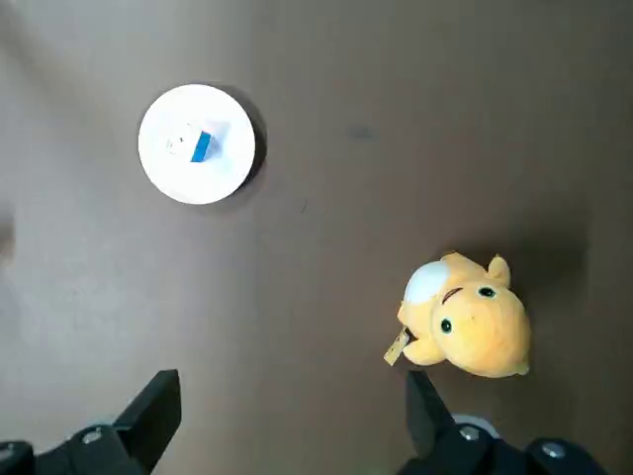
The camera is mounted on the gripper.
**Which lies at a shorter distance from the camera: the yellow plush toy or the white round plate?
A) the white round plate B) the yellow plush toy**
B) the yellow plush toy

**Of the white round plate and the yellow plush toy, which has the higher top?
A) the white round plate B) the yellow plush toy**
B) the yellow plush toy

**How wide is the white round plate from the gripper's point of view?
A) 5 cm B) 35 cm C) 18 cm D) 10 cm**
C) 18 cm

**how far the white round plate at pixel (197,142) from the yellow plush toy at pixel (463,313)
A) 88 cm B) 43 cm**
B) 43 cm

